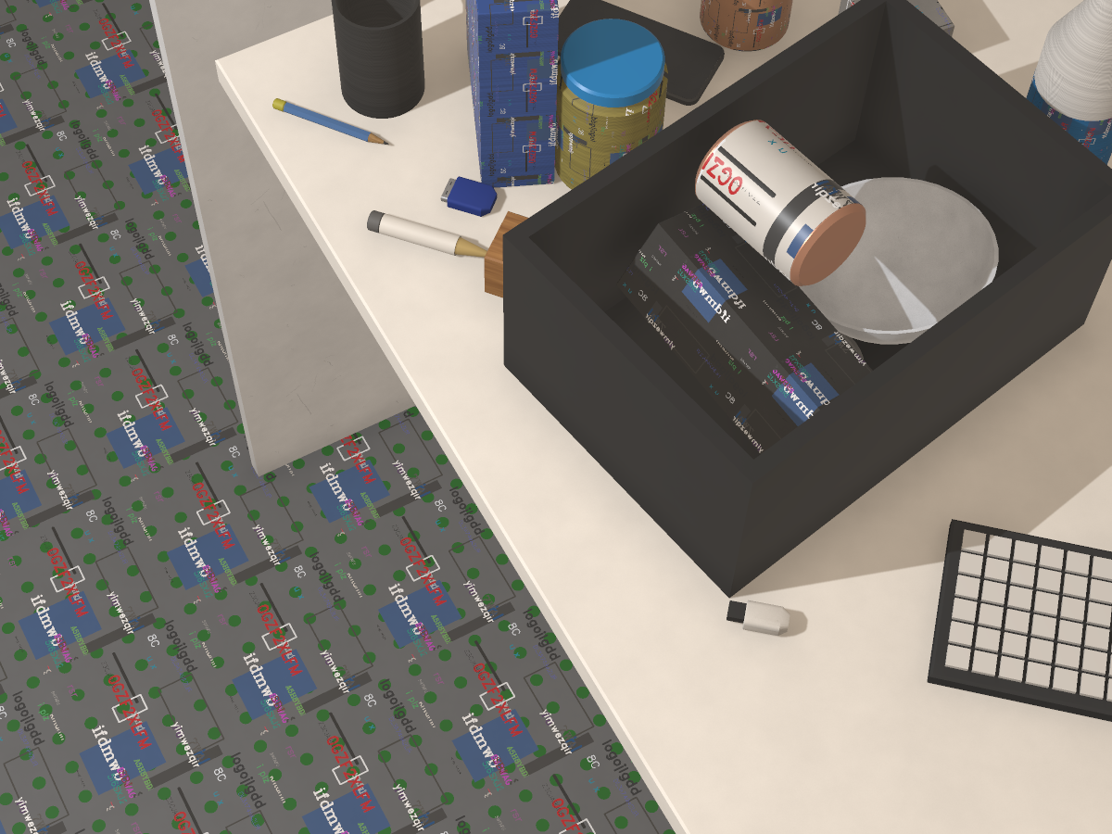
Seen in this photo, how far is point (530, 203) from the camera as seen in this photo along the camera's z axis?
1665 millimetres

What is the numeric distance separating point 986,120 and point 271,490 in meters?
1.253

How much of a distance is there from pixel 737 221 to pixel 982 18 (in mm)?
445

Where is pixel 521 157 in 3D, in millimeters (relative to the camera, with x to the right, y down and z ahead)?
(-28, -209, 1641)

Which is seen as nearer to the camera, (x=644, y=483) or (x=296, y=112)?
(x=644, y=483)

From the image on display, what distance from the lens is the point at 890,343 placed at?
154.3 centimetres

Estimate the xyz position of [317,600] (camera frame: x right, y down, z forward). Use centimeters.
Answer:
(-28.9, 22.3, 246.8)

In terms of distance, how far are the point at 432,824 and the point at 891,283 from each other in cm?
99.7

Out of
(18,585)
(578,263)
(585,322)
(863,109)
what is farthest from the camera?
(18,585)

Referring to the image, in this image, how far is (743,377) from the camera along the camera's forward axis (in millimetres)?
1478

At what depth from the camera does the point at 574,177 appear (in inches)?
64.92

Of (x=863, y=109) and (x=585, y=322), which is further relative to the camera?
(x=863, y=109)

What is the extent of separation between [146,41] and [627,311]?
153.6cm

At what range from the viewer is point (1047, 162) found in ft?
4.960

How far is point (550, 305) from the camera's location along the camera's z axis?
1439 millimetres

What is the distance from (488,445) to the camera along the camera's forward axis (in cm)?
154.5

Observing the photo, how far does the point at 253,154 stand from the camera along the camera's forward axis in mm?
2057
